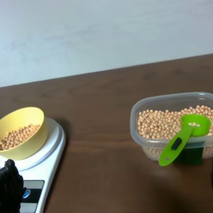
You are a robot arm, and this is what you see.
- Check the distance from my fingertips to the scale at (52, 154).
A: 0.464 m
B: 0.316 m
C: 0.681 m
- B
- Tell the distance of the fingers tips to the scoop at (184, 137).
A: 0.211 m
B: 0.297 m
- A
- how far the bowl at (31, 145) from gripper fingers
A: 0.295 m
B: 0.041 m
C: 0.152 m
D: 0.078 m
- A
